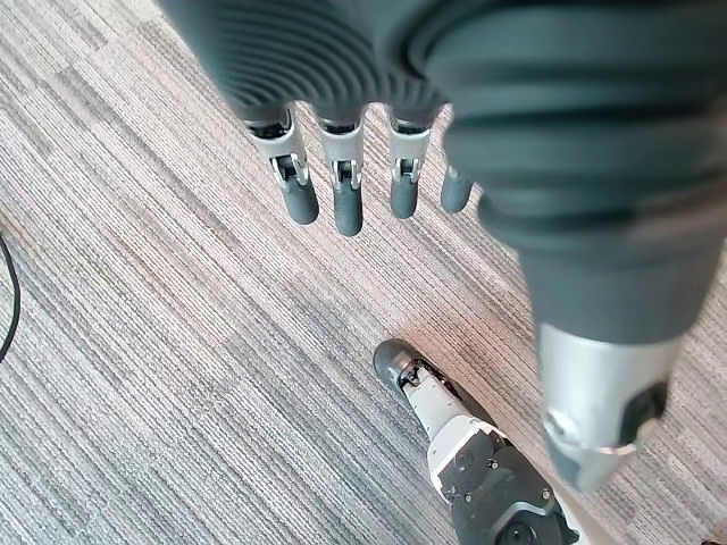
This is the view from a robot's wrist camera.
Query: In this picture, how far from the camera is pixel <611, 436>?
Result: Approximately 0.064 meters
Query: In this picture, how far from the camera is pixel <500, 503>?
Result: Approximately 0.215 meters
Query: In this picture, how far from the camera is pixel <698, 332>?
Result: Approximately 0.492 meters
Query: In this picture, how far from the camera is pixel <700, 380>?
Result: Approximately 0.477 meters
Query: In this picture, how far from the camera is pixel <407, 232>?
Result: Approximately 0.494 meters
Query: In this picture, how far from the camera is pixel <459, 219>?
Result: Approximately 0.502 meters
